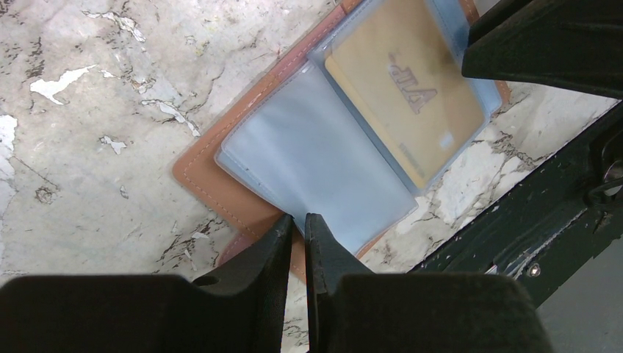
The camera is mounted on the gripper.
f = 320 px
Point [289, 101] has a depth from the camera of thirteen centimetres.
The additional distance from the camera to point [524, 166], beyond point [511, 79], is nine centimetres.
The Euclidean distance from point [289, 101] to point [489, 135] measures fourteen centimetres.
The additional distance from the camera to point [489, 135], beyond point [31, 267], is eight centimetres.
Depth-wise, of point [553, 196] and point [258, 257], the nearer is point [258, 257].
